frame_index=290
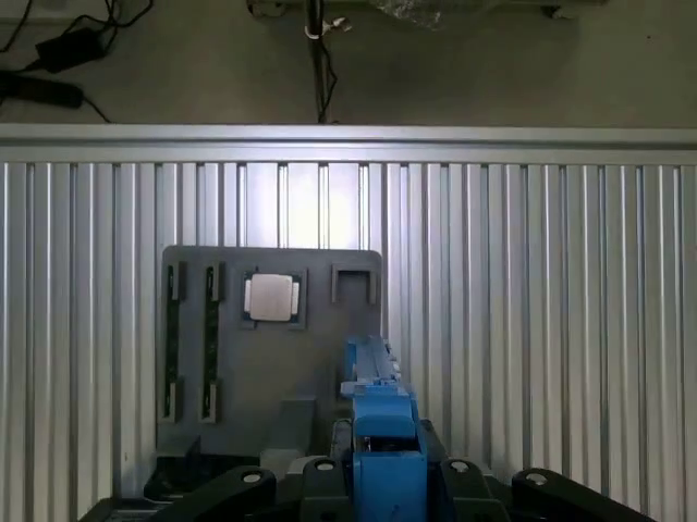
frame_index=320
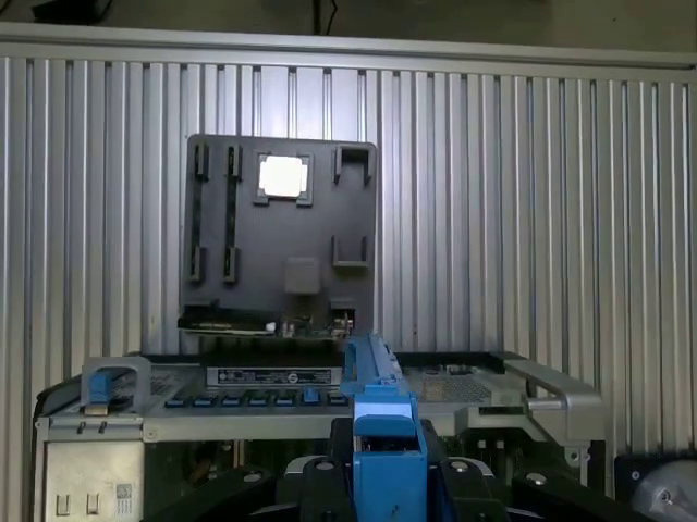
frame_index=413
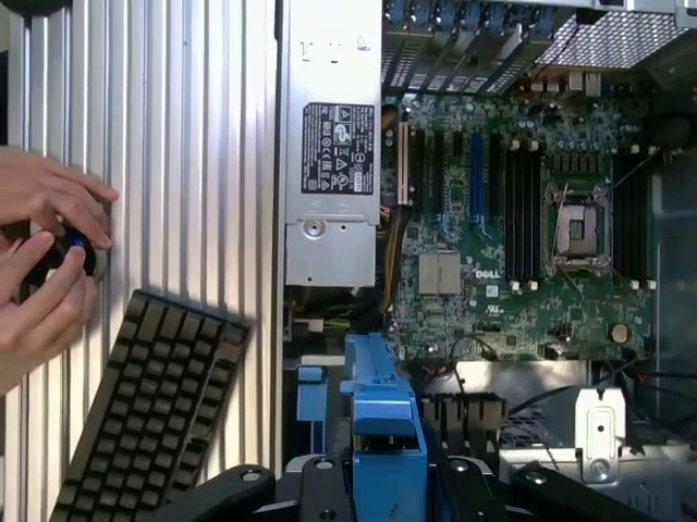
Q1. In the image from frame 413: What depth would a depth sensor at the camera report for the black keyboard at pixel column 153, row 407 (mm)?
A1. 421

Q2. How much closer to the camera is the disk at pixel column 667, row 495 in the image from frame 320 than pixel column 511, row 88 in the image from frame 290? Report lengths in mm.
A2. 802

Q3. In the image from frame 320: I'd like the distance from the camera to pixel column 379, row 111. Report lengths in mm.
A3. 485

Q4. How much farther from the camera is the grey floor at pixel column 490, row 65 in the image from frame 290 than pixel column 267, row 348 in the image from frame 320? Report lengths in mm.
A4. 816

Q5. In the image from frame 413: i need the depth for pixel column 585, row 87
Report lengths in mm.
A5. 448

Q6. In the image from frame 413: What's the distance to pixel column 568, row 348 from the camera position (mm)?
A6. 471

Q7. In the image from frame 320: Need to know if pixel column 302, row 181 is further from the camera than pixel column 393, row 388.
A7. Yes.

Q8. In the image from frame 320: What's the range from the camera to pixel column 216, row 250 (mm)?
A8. 458

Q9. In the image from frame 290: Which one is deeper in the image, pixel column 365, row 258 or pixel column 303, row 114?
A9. pixel column 303, row 114

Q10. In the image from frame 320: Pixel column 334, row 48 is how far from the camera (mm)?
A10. 482

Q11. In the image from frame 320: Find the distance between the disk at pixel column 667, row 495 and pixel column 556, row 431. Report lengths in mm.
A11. 285

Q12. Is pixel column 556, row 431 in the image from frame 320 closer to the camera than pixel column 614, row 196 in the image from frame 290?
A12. Yes.

